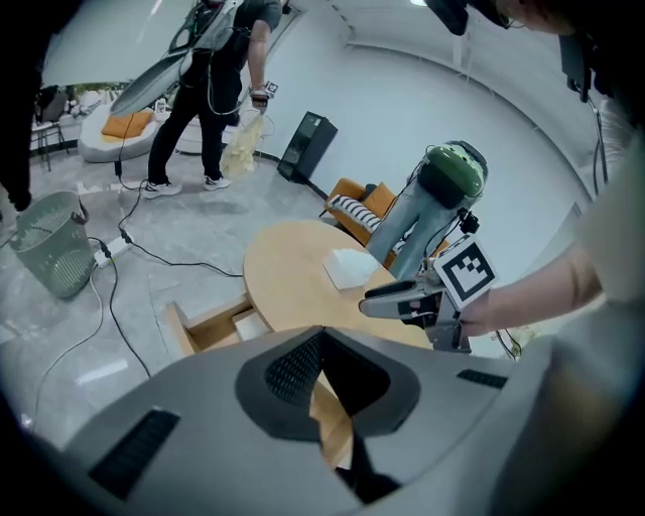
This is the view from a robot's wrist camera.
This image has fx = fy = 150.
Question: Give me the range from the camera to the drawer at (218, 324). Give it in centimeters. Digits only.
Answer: 24.8

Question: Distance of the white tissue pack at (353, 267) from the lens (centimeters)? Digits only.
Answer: 33.5

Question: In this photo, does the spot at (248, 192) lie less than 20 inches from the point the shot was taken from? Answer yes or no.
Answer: No

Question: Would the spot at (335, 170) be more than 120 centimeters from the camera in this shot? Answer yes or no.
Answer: Yes

